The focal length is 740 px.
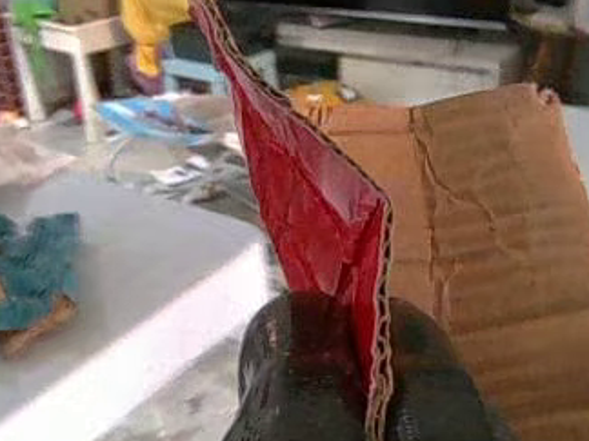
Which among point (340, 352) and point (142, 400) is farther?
point (142, 400)

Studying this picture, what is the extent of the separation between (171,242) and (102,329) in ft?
0.28

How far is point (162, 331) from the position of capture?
354 millimetres

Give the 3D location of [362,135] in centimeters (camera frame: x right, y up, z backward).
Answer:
(1.4, 1.7, -15.3)

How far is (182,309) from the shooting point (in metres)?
0.37

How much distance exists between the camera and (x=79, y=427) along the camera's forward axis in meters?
0.32

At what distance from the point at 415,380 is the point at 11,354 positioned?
29.7 centimetres

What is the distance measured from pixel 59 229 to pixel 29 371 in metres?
0.09

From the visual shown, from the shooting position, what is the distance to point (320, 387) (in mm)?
72

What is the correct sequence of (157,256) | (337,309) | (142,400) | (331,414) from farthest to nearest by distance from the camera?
1. (157,256)
2. (142,400)
3. (337,309)
4. (331,414)

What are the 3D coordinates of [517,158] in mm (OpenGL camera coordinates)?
(43, 12, -143)

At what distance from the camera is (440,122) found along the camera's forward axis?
15.2 cm

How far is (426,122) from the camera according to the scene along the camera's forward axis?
0.502 feet

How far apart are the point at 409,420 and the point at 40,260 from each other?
0.33m

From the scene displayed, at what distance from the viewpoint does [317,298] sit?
0.357 ft

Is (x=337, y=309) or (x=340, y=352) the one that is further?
(x=337, y=309)

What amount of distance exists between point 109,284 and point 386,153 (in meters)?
0.27

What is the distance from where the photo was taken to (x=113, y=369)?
1.087ft

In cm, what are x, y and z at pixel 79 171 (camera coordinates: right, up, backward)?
(-14.9, 3.3, -51.6)

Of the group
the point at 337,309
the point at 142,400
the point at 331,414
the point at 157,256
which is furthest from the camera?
the point at 157,256

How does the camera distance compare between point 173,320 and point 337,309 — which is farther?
point 173,320

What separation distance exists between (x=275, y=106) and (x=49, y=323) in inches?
9.71

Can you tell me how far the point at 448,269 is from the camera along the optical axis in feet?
0.44
